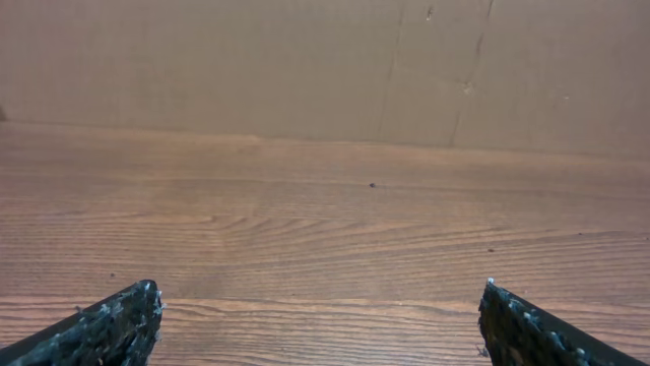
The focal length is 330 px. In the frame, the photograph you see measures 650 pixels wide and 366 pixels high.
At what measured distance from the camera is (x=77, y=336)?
0.210ft

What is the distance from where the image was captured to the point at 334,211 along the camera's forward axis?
42.5 cm

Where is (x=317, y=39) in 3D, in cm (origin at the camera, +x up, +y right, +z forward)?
(23.8, -1.5, 54.3)

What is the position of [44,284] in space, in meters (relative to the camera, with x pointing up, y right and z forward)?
(-0.089, -0.251, 0.290)

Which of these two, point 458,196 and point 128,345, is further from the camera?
point 458,196

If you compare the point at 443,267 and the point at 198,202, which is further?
the point at 198,202

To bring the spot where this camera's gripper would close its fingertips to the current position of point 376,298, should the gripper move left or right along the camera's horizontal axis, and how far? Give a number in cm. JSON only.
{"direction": "right", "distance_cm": 4.8}

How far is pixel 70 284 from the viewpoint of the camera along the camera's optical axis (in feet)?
0.961

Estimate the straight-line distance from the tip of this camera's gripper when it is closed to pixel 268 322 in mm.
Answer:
206

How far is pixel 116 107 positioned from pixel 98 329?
24.57 inches

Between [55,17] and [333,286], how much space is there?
0.587m

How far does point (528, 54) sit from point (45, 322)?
29.10 inches

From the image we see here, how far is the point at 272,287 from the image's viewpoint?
311 mm

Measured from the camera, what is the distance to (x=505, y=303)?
83 millimetres

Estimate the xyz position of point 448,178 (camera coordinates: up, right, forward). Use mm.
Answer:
(8, 196, 531)

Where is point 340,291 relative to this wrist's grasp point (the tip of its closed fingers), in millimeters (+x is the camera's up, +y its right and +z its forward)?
(-68, 15, 218)

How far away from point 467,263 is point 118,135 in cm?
57.8

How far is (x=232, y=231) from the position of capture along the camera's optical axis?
0.374m

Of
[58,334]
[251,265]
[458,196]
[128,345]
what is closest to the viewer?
[58,334]

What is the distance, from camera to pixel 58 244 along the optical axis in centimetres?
33.3

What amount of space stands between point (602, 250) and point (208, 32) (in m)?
0.634

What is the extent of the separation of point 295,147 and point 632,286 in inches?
18.91

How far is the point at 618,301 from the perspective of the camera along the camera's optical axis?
0.331 m

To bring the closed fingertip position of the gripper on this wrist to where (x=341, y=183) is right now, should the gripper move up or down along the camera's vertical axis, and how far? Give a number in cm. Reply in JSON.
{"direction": "up", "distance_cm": 3.4}

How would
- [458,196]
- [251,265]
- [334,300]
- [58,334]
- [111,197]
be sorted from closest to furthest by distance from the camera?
[58,334], [334,300], [251,265], [111,197], [458,196]

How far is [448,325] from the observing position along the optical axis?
289 mm

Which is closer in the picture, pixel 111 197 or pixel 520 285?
pixel 520 285
